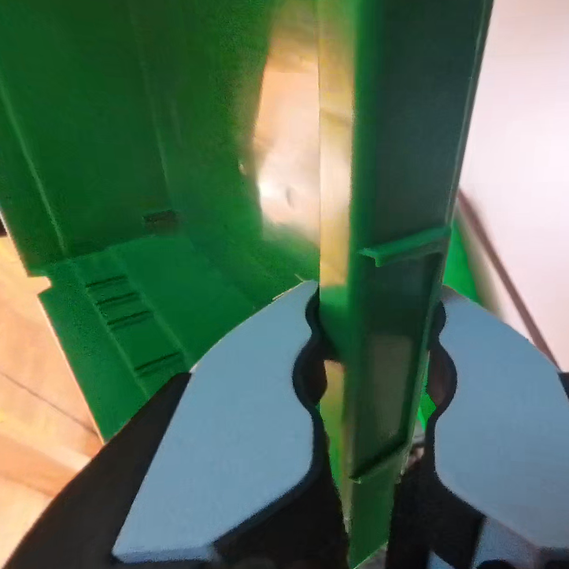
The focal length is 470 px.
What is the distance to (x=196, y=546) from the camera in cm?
6.4

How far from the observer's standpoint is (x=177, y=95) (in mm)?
291

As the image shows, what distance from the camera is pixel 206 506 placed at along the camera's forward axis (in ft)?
0.226

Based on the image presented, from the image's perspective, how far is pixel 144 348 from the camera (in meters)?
0.278

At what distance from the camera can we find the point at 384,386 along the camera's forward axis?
120mm

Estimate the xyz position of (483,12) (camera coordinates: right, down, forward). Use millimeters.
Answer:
(35, -47, 80)

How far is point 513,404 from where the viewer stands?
0.251ft

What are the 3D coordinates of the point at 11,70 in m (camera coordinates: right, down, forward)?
(-0.142, -0.114, 0.303)

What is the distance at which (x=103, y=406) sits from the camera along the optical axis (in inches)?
9.77

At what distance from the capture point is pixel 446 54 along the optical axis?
80mm

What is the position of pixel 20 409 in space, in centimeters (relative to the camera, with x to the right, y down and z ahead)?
(-184.5, 94.7, 378.9)

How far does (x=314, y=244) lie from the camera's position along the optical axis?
0.203m
